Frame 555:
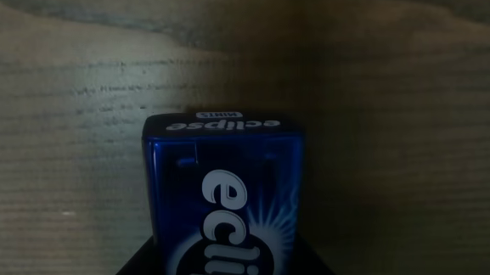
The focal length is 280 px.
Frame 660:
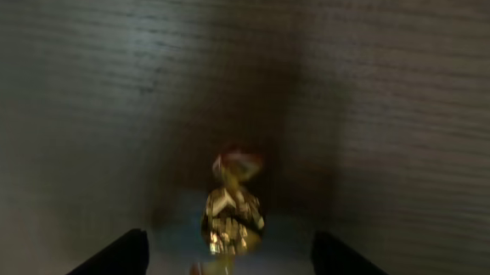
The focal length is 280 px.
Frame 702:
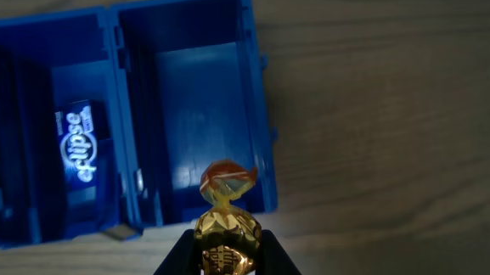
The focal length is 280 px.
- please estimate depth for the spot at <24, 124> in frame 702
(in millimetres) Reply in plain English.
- Somewhere near 215 millimeters.
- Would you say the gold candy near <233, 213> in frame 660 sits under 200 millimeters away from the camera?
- Yes
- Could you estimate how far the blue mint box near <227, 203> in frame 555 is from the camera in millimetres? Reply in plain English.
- I'd say 66 millimeters.
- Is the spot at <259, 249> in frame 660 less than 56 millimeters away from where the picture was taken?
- No
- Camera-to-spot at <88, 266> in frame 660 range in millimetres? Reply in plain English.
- Somewhere near 67 millimeters.
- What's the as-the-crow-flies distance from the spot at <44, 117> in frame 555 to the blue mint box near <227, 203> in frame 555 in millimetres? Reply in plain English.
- 70 millimeters or so.
